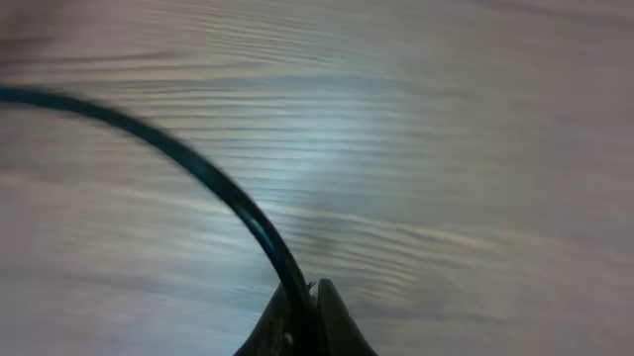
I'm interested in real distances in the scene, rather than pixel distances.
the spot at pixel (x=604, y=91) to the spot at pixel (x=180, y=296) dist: 414mm.
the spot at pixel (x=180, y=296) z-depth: 264mm.
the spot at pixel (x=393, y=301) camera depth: 271mm.
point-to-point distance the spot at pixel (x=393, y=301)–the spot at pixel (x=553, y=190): 172mm.
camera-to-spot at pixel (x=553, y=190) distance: 282mm.
